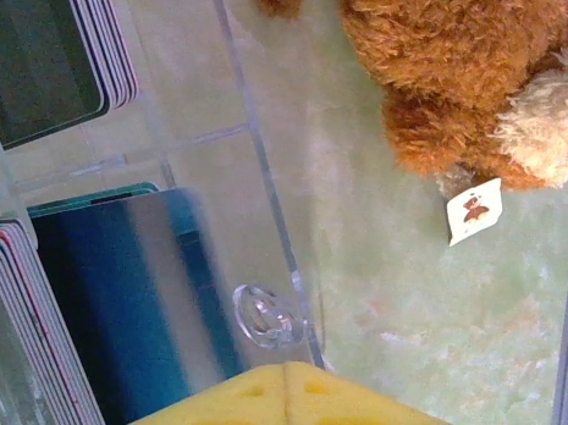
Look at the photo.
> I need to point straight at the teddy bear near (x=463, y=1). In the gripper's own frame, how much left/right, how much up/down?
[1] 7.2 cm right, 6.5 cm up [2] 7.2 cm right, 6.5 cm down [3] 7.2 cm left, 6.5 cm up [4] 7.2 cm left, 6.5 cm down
1
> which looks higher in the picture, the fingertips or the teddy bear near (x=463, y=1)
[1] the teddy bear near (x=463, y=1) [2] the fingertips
1
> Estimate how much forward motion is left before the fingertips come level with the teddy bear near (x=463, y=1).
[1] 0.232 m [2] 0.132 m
2
